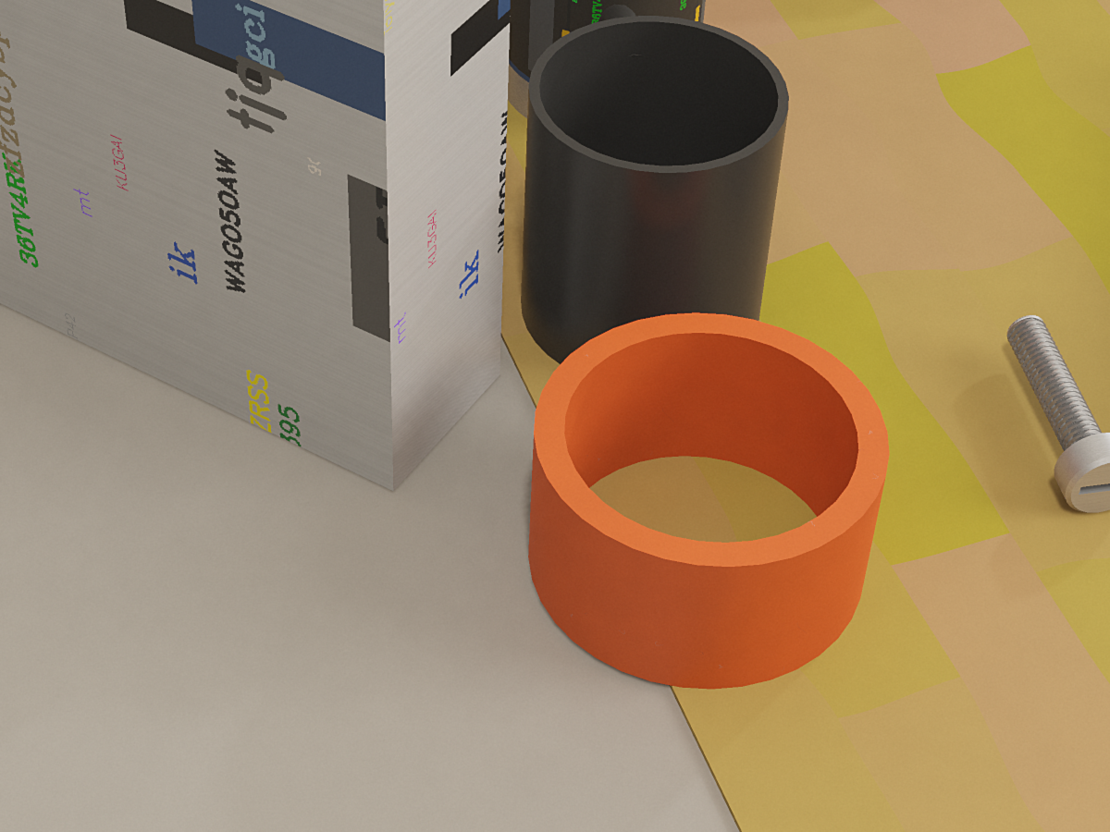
Query: What's the depth of the point at column 111, row 32 in this frame? Roughly is fine.
Result: approximately 56 cm
Query: Please tell me the depth of the bolt seen at column 1065, row 417 as seen from the camera. Roughly is fine.
Result: approximately 63 cm
Query: Of the point at column 760, row 94 and the point at column 684, row 797, which sits deeper in the scene?
Result: the point at column 760, row 94
Query: please estimate depth for the mug seen at column 640, row 215
Roughly is fine.
Result: approximately 61 cm
Query: camera distance: the point at column 471, row 42 less than the point at column 1059, row 363?
Result: yes
